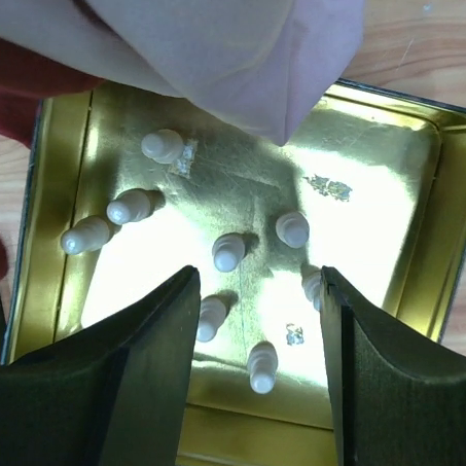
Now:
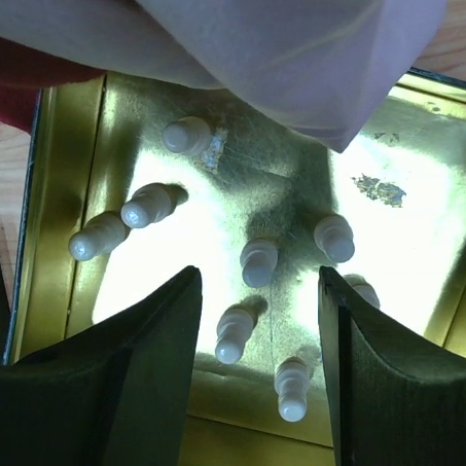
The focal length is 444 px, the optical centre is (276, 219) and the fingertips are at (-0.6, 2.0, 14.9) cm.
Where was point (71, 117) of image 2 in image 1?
[63, 129]
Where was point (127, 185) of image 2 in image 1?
[110, 191]
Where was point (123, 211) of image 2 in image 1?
[109, 209]
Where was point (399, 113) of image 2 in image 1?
[343, 122]
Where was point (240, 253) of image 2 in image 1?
[212, 246]
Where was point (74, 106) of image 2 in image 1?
[66, 120]
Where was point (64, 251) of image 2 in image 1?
[56, 248]
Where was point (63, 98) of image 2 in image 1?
[57, 111]
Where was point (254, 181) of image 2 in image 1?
[222, 183]
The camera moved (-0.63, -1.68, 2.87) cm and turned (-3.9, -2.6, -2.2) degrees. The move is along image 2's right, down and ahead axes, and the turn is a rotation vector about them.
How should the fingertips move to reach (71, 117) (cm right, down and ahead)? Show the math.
Match in image 1: (63, 129)
Lens distortion: small
Corrected for the turn = (63, 129) rotated by (3.9, 2.6, 2.2) degrees = (88, 91)
Disparity in y = 91 - 117 = -26 px
Pixels from centre = 91 - 219 = -128 px
Depth = (focal length * move down - pixels from centre * move ahead) / disparity = (444 * (-1.68) - (-128) * 2.87) / (-26) = (-745.92 - (-367.36)) / (-26) = -378.56 / (-26) = 14.6 cm
Right of the camera = (x - centre x) * depth / focal length = (71 - 276) * 14.6 / 444 = -6.7 cm
Down from the camera = (y - centre y) * depth / focal length = (117 - 219) * 14.6 / 444 = -3.4 cm
Offset = (right, down, depth) - fingertips = (-6.7, -3.4, 14.6) - (-0.6, 2.0, 14.9) = (-6.1, -5.4, -0.3) cm
Between the fingers? no
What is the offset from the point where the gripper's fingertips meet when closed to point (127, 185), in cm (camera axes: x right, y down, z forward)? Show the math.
Match in image 1: (110, 191)
Lens distortion: small
Corrected for the turn = (110, 191) rotated by (3.9, 2.6, 2.2) degrees = (133, 155)
Disparity in y = 155 - 185 = -30 px
Pixels from centre = 155 - 219 = -64 px
Depth = (focal length * move down - pixels from centre * move ahead) / disparity = (444 * (-1.68) - (-64) * 2.87) / (-30) = (-745.92 - (-183.68)) / (-30) = -562.24 / (-30) = 18.7 cm
Right of the camera = (x - centre x) * depth / focal length = (127 - 276) * 18.7 / 444 = -6.3 cm
Down from the camera = (y - centre y) * depth / focal length = (185 - 219) * 18.7 / 444 = -1.4 cm
Offset = (right, down, depth) - fingertips = (-6.3, -1.4, 18.7) - (-0.6, 2.0, 14.9) = (-5.7, -3.4, 3.8) cm
Between the fingers? no
